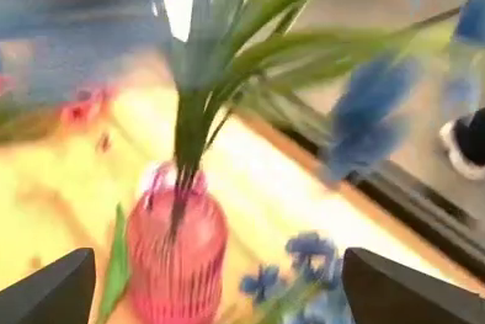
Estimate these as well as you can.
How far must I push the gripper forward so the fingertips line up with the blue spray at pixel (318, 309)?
122 mm.
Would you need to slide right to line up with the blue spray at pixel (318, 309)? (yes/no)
Yes.
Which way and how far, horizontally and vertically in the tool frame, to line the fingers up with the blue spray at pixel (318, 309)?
72 mm right, then 101 mm down.
